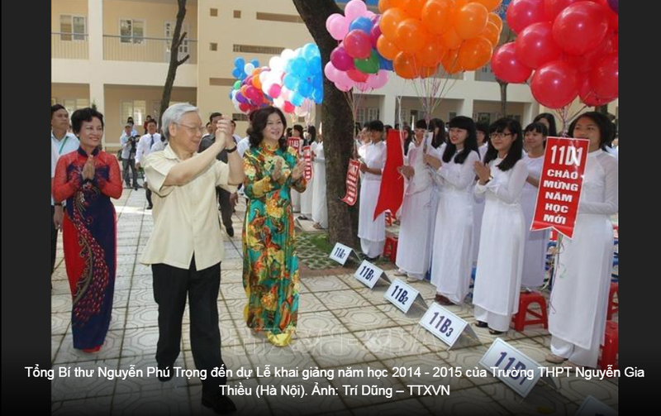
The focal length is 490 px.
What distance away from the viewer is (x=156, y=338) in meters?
3.77

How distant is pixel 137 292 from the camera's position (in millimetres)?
4848

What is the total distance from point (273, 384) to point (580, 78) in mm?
2829

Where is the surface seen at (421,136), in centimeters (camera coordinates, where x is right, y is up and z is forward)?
(94, 73, 507)

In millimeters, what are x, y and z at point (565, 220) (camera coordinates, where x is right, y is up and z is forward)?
(1456, -77, 3045)

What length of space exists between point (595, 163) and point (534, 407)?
1643 millimetres

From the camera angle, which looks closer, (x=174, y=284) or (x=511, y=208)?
(x=174, y=284)

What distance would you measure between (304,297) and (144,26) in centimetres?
1788

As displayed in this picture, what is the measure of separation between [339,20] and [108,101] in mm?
17521

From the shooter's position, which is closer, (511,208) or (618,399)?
(618,399)

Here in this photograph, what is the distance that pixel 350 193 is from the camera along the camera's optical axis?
18.3 ft

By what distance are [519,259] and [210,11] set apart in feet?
56.3

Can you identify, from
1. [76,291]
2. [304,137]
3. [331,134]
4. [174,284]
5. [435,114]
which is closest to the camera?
[174,284]

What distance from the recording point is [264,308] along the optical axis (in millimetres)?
3775

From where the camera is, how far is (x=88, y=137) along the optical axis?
135 inches

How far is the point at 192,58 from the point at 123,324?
56.5 ft

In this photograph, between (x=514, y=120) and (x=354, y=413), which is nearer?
(x=354, y=413)

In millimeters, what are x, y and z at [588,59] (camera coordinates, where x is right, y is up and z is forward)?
(1675, 965, 3189)

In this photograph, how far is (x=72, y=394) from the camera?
9.64 ft

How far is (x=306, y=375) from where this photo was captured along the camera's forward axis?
3.24m

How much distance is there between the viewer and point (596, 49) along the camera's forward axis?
3117 mm

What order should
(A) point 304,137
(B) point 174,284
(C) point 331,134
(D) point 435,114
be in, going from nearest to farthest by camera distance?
1. (B) point 174,284
2. (C) point 331,134
3. (A) point 304,137
4. (D) point 435,114

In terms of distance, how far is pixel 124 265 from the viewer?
5.78 meters
